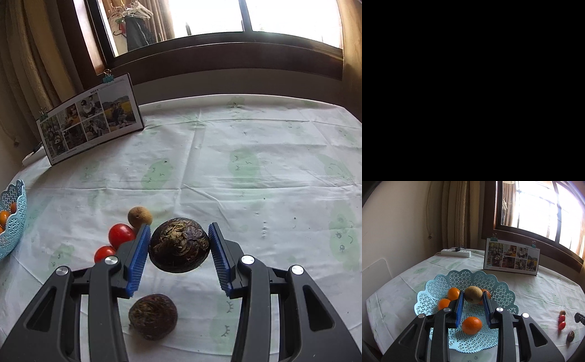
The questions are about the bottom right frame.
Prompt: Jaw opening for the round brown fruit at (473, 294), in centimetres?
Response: around 2.6 centimetres

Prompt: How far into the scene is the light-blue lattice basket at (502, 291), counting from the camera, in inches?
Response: around 8.1 inches

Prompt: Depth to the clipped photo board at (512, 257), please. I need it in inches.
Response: around 14.1 inches

